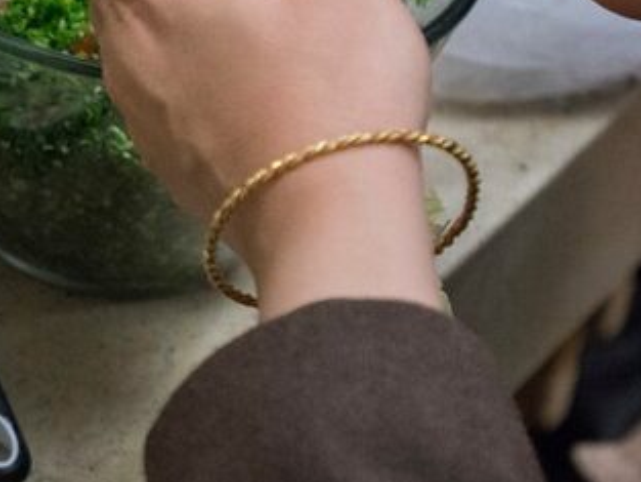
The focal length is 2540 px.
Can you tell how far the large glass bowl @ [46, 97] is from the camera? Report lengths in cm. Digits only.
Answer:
78.2
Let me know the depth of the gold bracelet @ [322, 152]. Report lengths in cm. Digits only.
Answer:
64.7
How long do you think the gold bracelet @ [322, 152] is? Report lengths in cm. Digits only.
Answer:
7.1
